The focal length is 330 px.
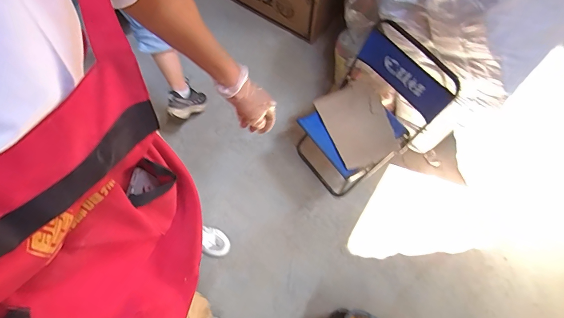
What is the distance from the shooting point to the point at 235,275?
4.004 feet

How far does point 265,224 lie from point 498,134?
97.9cm

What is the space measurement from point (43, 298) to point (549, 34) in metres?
1.284

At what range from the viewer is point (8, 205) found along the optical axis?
194 millimetres

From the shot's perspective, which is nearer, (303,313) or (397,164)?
(303,313)

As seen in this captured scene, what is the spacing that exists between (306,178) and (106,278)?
100.2cm

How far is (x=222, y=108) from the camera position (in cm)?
148.4

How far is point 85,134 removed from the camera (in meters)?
0.227

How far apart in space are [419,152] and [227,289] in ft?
3.225

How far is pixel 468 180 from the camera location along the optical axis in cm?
138.2

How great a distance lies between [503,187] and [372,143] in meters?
0.658

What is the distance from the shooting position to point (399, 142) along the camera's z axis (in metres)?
1.139

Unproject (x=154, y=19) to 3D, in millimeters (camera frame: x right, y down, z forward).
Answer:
(-160, -176, 415)

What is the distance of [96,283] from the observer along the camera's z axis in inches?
18.20

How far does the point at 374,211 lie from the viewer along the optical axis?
1.352 m

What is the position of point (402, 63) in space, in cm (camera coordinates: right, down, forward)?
(39.5, -31.1, 107.2)

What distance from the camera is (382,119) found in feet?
3.785

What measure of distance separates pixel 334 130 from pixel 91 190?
98.1 cm

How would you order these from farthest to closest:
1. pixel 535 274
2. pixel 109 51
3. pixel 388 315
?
pixel 535 274
pixel 388 315
pixel 109 51

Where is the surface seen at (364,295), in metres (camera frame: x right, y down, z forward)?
(0.306, 0.507, 1.202)

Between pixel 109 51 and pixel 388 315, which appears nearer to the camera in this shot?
pixel 109 51

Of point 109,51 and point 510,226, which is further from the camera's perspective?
point 510,226

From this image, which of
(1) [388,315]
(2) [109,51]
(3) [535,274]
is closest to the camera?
(2) [109,51]
